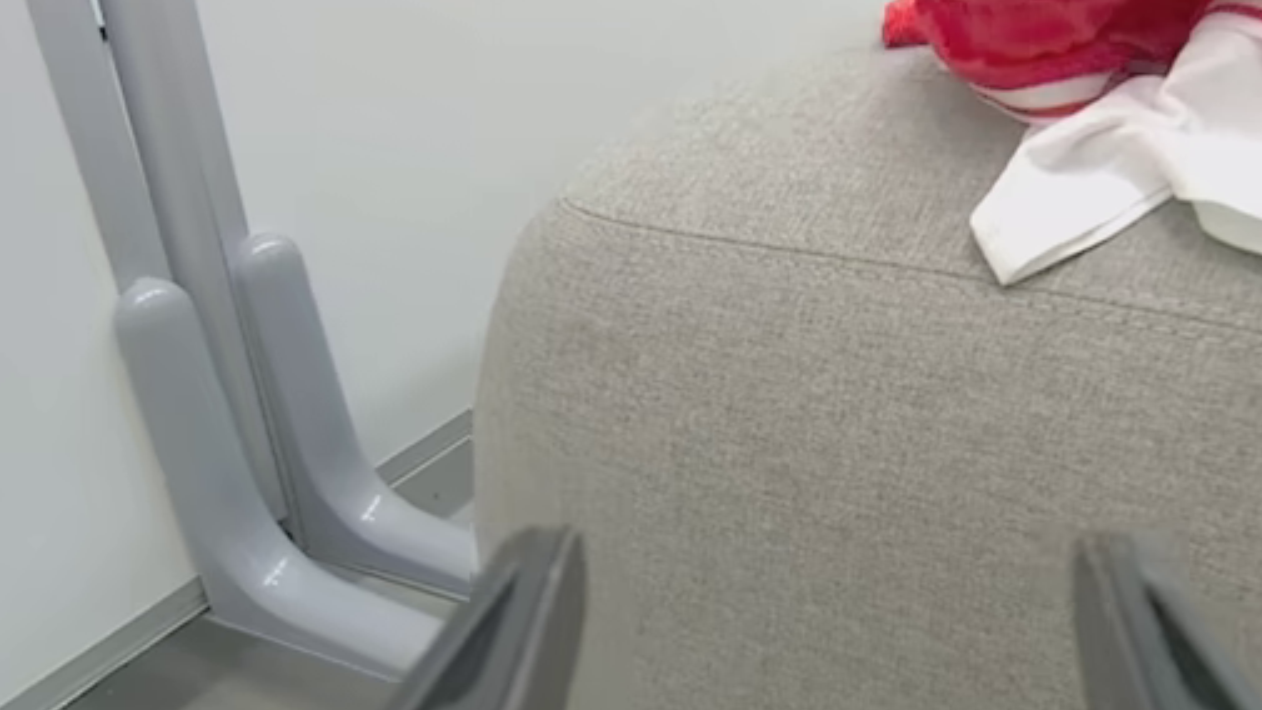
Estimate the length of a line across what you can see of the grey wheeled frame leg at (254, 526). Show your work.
True span ≈ 18.1 cm
Endpoints: (122, 353), (365, 671)
Span in the image = sqrt((365 - 122)^2 + (671 - 353)^2) = 400 px
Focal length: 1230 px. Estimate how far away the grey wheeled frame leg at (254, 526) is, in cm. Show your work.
Distance = focal length * true span / span in the image = 1230 * 18.1 / 400 = 55.7 cm
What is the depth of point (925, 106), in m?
0.38
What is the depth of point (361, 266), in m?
0.66
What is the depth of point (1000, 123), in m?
0.36
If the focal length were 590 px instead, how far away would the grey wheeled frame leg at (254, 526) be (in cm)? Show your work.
Distance = focal length * true span / span in the image = 590 * 18.1 / 400 = 26.7 cm
